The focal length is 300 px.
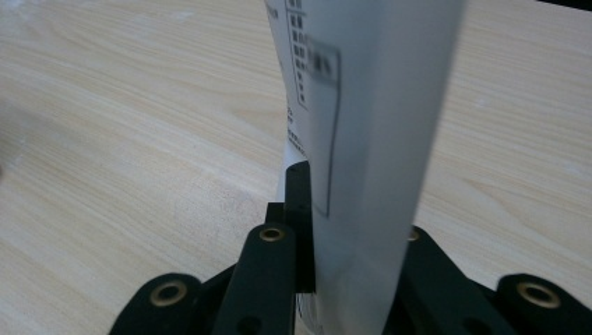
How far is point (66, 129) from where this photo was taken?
0.20m

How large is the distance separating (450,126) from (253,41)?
0.596 feet

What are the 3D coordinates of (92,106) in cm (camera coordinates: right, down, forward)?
(-14.1, -4.2, 21.0)

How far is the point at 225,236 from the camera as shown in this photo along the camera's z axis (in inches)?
6.00

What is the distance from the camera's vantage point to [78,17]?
0.963 feet

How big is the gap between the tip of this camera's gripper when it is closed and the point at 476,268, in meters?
0.10

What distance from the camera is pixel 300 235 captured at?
0.08 metres

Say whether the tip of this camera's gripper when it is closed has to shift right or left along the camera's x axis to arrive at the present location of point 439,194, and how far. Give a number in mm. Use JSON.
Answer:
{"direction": "right", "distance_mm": 73}

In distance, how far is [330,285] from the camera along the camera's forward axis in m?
0.07

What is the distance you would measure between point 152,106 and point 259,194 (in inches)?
4.25

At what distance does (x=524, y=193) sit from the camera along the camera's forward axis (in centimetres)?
17.7

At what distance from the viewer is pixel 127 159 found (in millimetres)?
181

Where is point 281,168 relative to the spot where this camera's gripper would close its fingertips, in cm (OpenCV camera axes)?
(-1.7, -0.6, 6.8)

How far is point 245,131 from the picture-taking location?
200 millimetres

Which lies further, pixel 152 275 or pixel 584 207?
pixel 584 207

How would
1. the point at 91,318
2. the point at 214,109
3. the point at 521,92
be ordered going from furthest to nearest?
the point at 521,92 > the point at 214,109 > the point at 91,318

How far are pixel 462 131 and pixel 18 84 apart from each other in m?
0.32

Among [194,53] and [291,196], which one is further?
[194,53]

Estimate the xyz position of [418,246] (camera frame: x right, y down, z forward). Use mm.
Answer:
(28, 18, 70)

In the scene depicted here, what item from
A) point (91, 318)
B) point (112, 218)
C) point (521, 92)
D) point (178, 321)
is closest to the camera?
point (178, 321)

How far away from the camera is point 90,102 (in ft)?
0.70

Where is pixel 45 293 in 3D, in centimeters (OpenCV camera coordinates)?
(-10.9, 5.5, 13.1)

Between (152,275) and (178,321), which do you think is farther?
(152,275)

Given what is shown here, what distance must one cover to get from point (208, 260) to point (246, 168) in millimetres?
58

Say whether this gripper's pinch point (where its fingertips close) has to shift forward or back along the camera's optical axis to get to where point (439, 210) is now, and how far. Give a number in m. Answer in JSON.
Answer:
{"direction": "forward", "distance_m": 0.055}

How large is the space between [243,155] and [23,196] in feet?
0.39

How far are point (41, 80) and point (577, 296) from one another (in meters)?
0.36
